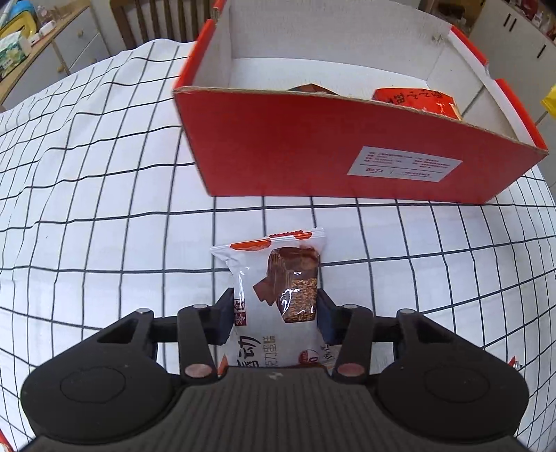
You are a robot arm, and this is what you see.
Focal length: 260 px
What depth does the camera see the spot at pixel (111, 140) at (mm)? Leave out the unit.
223
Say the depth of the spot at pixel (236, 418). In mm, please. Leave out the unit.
44
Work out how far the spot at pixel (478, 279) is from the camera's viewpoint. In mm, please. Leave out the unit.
185
